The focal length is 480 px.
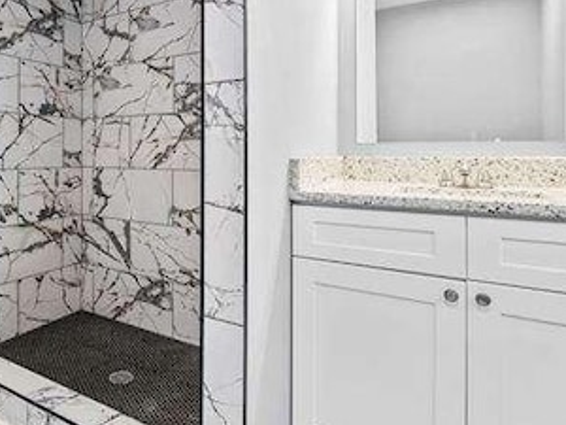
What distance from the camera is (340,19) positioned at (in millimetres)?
2123

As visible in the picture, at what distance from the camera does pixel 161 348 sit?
2501mm

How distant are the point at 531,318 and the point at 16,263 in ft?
7.39

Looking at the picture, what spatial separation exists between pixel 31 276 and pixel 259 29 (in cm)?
198

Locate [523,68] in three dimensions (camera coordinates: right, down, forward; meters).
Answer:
(0.86, -0.55, 1.96)

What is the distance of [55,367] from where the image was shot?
212cm

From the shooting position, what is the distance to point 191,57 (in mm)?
2444

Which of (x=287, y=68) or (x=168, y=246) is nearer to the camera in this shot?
(x=287, y=68)

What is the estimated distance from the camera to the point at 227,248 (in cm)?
131

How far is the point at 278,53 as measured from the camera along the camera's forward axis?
1461mm

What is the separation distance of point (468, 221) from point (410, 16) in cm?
104

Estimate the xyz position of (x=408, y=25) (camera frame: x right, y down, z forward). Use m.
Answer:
(0.50, -0.79, 2.06)

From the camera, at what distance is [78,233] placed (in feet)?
9.33

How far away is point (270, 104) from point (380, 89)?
2.77 feet

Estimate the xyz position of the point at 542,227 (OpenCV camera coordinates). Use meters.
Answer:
(0.62, 0.02, 1.37)

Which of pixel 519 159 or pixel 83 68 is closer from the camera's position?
pixel 519 159

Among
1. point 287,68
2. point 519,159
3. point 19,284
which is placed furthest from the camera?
point 19,284

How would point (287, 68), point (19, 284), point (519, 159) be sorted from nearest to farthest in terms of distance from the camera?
1. point (287, 68)
2. point (519, 159)
3. point (19, 284)

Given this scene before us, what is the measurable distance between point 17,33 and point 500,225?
2334 mm

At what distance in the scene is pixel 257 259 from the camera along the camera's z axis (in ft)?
4.54

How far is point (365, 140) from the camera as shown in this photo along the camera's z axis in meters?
2.13

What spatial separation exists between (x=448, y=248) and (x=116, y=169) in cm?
193
